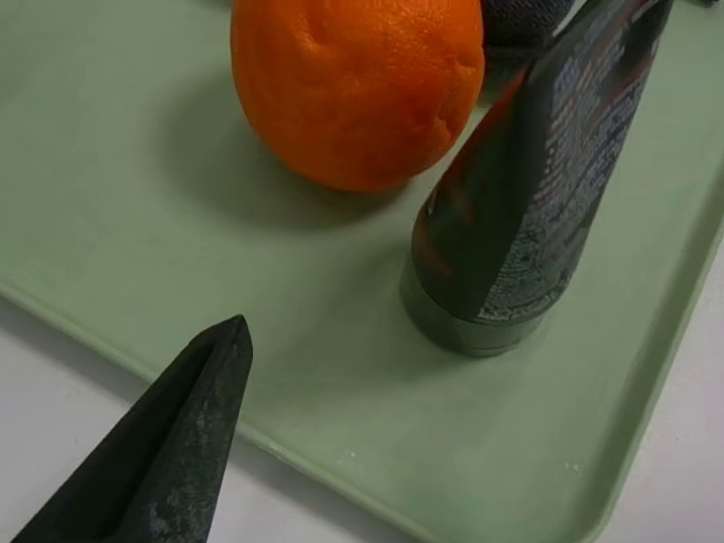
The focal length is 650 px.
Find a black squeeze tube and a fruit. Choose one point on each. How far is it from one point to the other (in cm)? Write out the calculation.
Black squeeze tube: at (507, 213), depth ≈ 13.1 cm
Fruit: at (354, 63), depth ≈ 16.5 cm
Difference in the image plane ≈ 5.8 cm
Depth difference = 16.5 - 13.1 = 3.4 cm
Total distance = √(difference in the image plane² + depth difference²) = √(5.8² + 3.4²) = 6.7 cm
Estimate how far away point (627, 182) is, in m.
0.246
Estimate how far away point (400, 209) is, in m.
0.223
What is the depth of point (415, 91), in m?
0.173
